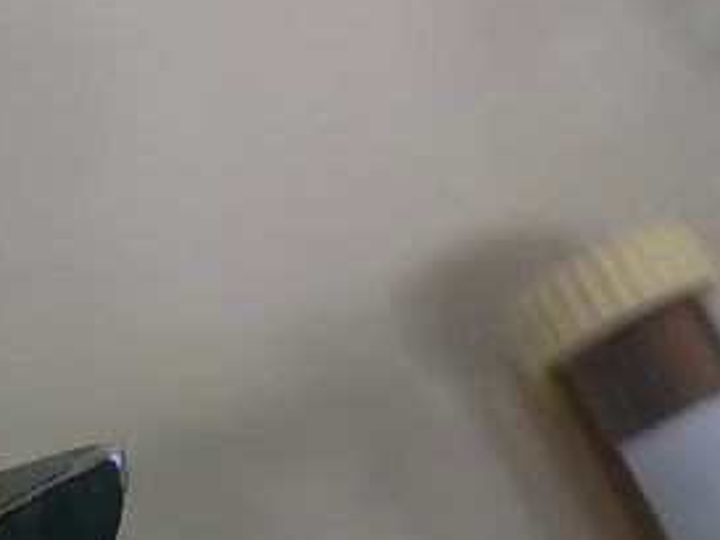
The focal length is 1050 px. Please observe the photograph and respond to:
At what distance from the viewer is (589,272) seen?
162 mm

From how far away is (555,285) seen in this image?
0.163 m

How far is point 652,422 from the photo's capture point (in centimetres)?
15.4

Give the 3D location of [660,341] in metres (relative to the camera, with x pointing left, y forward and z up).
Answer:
(-0.046, 0.159, -0.011)

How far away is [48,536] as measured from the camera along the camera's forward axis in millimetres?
81

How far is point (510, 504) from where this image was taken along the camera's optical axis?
0.552ft

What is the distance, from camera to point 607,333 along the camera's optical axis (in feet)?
0.523

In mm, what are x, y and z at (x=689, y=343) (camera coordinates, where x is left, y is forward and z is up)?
(-51, 159, -11)

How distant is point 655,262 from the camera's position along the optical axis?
163mm

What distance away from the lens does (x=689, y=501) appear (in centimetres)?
14.8

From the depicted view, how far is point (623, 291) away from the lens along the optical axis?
0.160 meters
